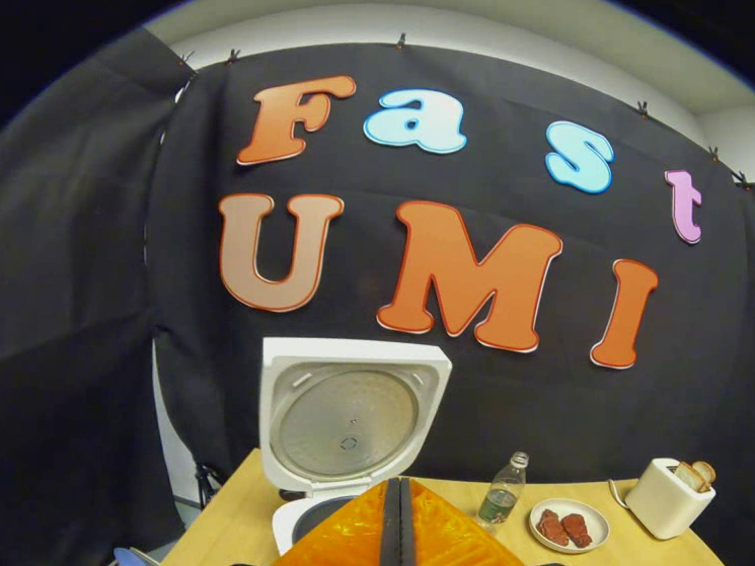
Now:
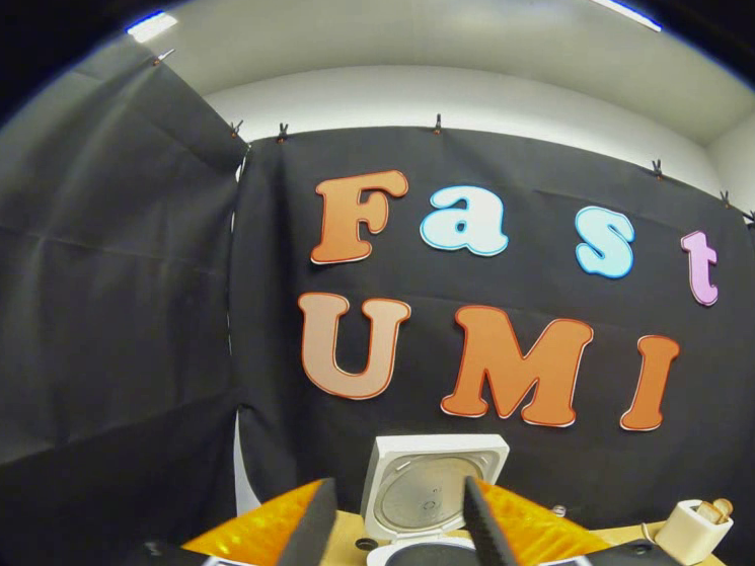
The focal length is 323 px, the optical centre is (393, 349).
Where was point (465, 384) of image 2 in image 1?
[407, 291]
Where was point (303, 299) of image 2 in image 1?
[224, 202]
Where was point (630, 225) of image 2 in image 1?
[610, 146]
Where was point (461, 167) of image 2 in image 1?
[420, 76]
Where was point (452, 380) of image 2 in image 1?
[391, 286]
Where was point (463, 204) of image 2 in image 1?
[417, 104]
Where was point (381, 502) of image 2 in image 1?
[280, 433]
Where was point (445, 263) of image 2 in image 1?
[390, 160]
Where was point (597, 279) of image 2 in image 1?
[569, 191]
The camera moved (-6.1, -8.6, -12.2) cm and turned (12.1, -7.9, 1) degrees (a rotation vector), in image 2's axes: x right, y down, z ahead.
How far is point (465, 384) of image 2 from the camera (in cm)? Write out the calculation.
Same point in image 1: (407, 291)
Lens distortion: too large to triangulate
Estimated depth ≈ 77.2 cm
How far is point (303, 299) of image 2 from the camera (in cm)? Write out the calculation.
Same point in image 1: (224, 202)
Lens distortion: too large to triangulate
Estimated depth ≈ 86.4 cm
